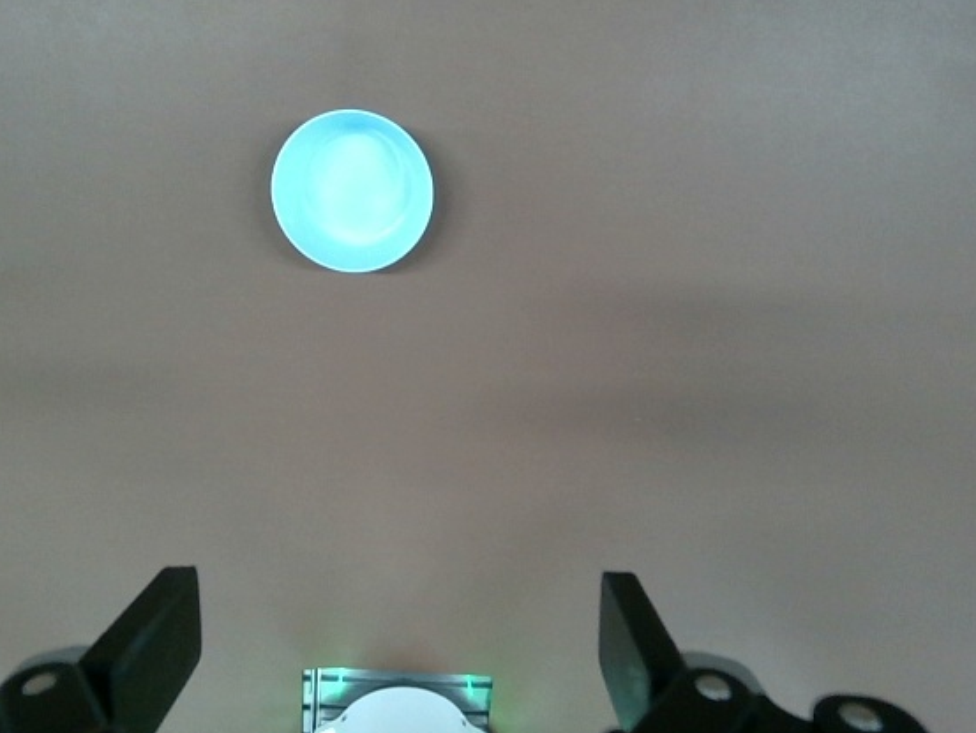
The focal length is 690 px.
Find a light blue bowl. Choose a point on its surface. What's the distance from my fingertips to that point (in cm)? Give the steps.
Where the fingertips would meet: pixel (406, 587), depth: about 16.4 cm
Light blue bowl: pixel (350, 184), depth: about 54.9 cm
Ahead = object depth - fingertip depth = 54.9 - 16.4 = 38.5 cm
Right of the fingertips: about -7.0 cm
Down from the fingertips: about -18.3 cm
Total distance = sqrt(ahead^2 + right^2 + down^2) = sqrt(38.5^2 + (-7.0)^2 + (-18.3)^2) = 43.2 cm
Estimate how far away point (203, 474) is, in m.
0.62
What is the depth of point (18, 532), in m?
0.64
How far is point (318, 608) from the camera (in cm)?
67.4
